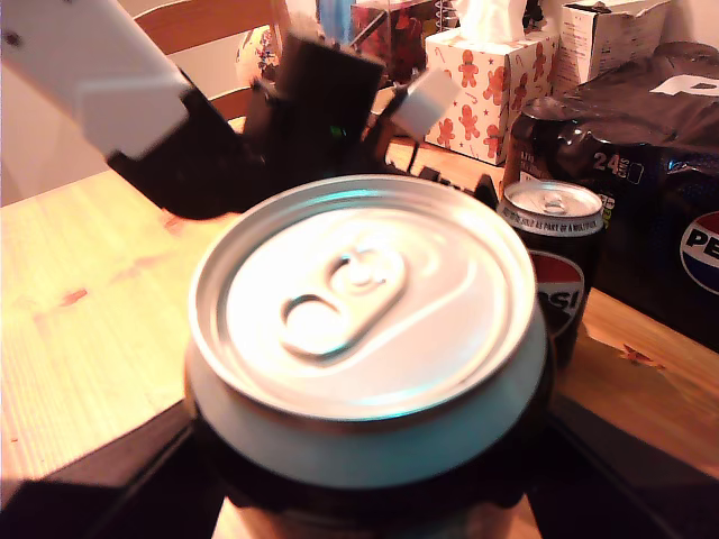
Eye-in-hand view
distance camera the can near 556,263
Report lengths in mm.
281 mm

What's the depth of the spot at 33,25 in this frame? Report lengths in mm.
222 mm

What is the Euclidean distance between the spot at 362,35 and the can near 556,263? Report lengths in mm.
608 mm

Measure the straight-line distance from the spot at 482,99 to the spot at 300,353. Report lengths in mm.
544 mm

